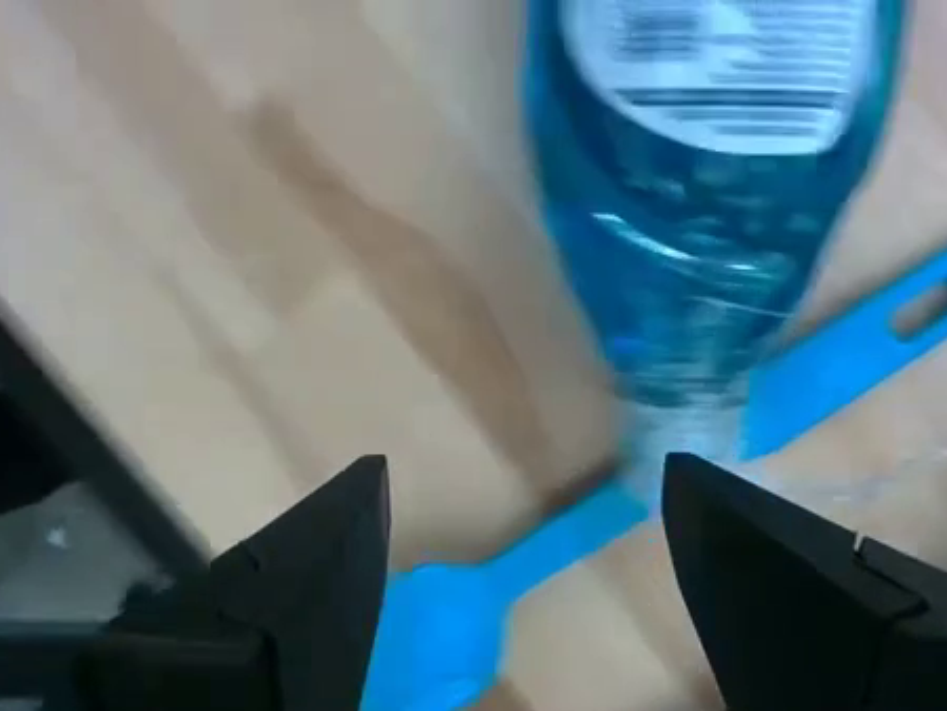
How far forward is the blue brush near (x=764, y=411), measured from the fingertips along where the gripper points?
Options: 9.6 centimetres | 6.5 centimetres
6.5 centimetres
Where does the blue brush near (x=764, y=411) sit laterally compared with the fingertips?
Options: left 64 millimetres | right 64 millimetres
right 64 millimetres
